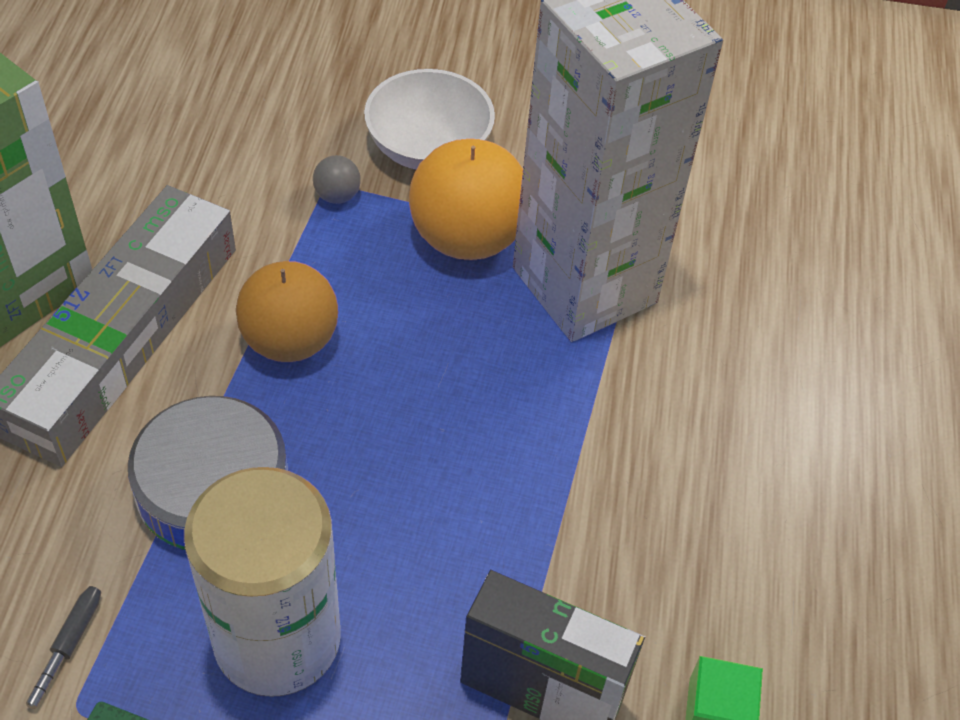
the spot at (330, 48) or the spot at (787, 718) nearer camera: The spot at (787, 718)
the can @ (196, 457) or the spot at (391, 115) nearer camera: The can @ (196, 457)
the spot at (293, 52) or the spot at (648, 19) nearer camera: The spot at (648, 19)
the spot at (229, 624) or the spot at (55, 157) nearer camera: The spot at (229, 624)
